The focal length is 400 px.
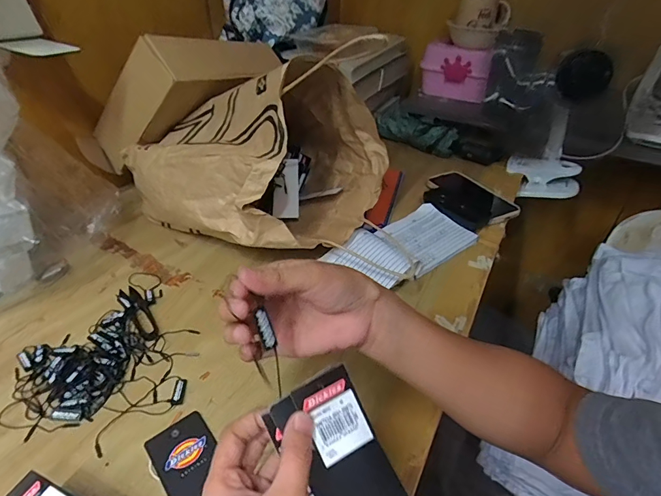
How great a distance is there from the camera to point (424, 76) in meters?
0.925

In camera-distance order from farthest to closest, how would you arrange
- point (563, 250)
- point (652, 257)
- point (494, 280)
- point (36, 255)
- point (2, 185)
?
point (494, 280) → point (563, 250) → point (652, 257) → point (36, 255) → point (2, 185)

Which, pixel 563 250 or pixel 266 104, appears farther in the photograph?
pixel 563 250

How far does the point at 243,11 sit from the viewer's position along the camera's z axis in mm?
706

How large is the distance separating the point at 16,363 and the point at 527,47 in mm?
958

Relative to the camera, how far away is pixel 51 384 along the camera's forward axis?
38.0 centimetres

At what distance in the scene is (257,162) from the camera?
1.381 ft

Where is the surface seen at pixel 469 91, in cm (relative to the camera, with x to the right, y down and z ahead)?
(31.1, -35.0, 89.0)

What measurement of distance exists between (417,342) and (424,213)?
373 mm

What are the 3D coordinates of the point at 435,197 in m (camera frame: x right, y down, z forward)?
(0.175, -0.084, 0.666)

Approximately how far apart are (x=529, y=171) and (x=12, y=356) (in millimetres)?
853

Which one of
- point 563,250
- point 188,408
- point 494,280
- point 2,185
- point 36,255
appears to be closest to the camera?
point 188,408

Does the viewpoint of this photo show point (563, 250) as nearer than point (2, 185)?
No

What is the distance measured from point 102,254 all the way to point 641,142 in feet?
3.033

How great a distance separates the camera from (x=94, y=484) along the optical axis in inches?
12.55

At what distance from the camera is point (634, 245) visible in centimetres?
87.1

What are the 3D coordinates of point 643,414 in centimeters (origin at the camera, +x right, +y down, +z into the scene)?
(21.0, 11.2, 26.8)

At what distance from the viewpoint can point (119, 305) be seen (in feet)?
1.528

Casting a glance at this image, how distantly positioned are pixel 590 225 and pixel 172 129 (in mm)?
939

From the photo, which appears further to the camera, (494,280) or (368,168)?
(494,280)

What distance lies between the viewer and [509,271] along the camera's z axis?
1.174 m

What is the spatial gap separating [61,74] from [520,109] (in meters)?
0.716

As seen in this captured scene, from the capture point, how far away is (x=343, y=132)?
58.6 centimetres
